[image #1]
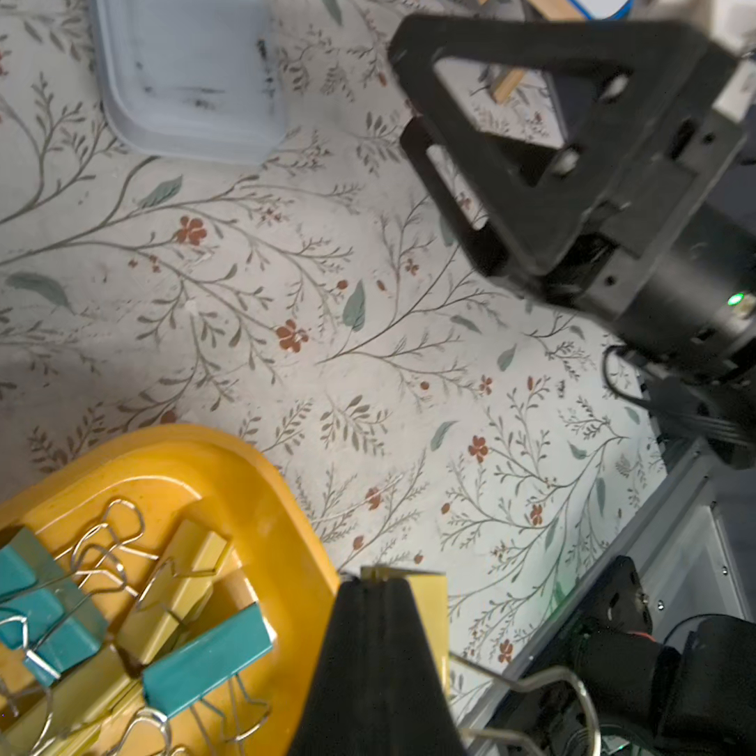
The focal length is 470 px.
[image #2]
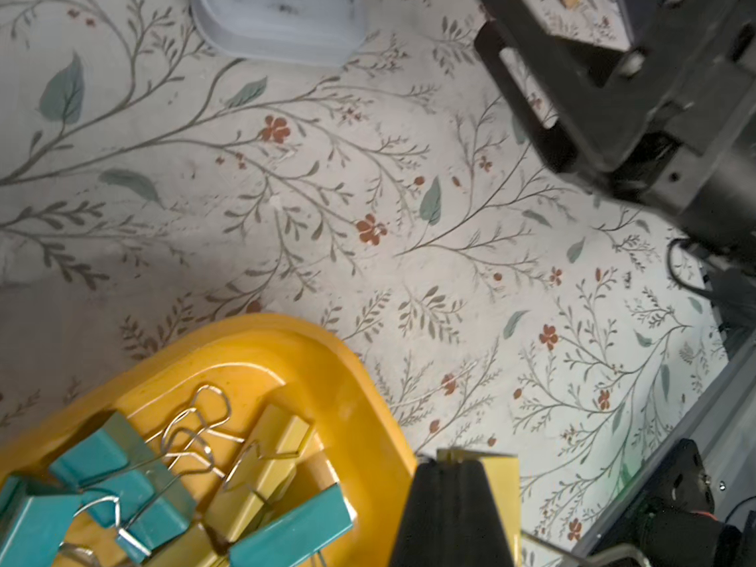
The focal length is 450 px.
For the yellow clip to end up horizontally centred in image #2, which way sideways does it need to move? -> Right.
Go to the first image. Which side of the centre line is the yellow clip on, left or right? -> Left.
